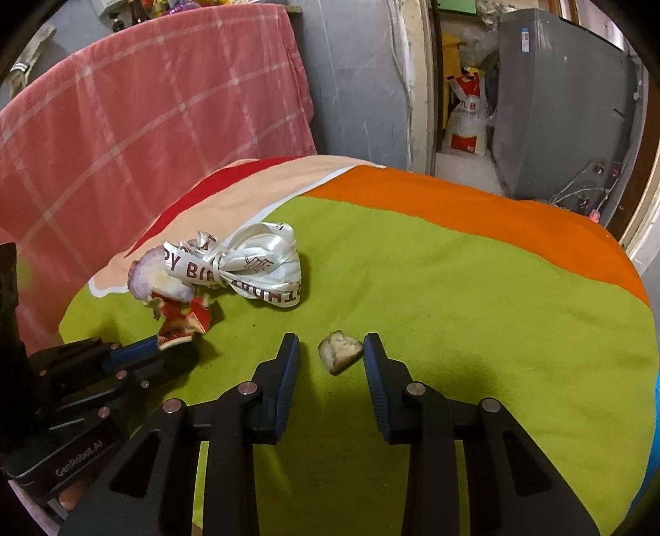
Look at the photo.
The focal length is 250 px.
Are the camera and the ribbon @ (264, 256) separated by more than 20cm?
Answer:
no
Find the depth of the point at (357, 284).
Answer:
approximately 13.9cm
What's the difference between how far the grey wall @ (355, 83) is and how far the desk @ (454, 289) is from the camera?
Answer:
approximately 30.5cm
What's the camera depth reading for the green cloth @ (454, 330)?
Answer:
approximately 11.0cm
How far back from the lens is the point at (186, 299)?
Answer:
approximately 15.4cm
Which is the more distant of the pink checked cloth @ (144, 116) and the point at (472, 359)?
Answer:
the pink checked cloth @ (144, 116)
